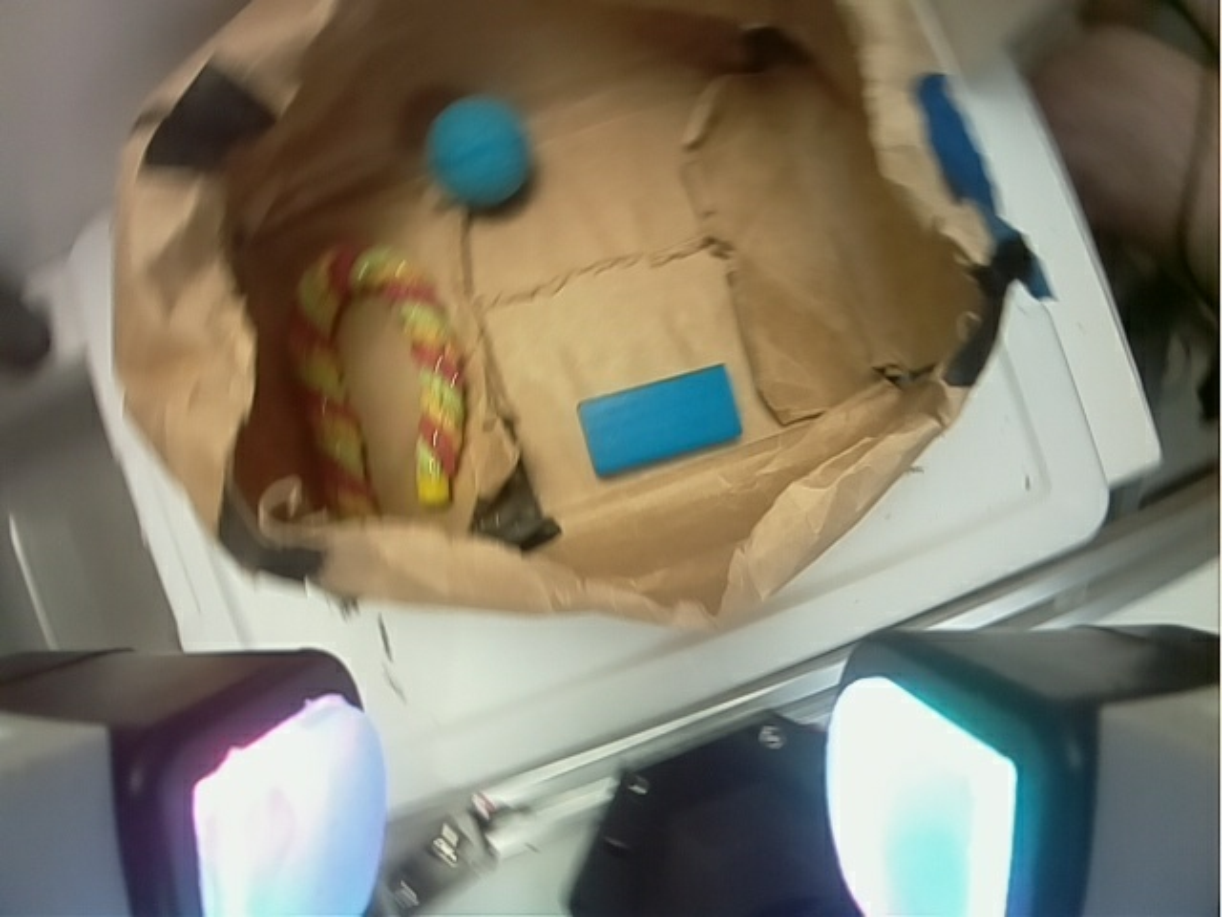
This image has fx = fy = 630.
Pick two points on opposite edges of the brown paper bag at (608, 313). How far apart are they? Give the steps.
Real span: about 23.6 cm
Endpoints: (117, 313), (995, 313)
Span in pixels = 995 - 117 = 878 px
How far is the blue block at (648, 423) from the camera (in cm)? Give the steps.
Real span: about 6.2 cm
Endpoints: (586, 441), (731, 401)
Span in pixels = sqrt((731 - 586)^2 + (441 - 401)^2) = 150 px
Depth = focal length * real span / span in pixels = 630 * 6.2 / 150 = 26.0 cm
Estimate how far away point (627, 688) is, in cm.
27.4
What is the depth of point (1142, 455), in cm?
27.4
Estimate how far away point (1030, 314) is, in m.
0.275
